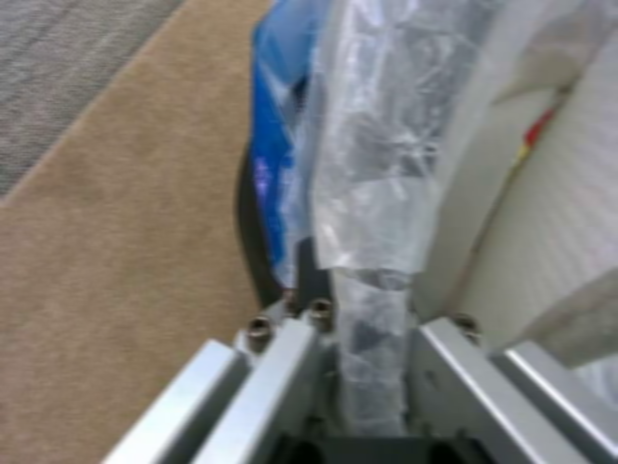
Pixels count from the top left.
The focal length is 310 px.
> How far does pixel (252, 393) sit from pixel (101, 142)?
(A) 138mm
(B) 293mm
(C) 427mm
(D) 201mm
(C) 427mm
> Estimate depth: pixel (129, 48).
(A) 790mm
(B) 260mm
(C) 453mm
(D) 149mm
(C) 453mm
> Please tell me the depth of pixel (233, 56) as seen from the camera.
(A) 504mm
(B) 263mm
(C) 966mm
(A) 504mm
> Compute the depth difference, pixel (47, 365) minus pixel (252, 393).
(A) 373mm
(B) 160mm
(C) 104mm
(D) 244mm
(D) 244mm
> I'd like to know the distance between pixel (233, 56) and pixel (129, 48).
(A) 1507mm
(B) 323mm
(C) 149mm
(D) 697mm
(C) 149mm
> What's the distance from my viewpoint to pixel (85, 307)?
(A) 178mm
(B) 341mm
(B) 341mm
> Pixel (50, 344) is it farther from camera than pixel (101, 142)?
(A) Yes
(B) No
(B) No
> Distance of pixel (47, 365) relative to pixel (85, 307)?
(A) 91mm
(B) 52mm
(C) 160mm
(B) 52mm
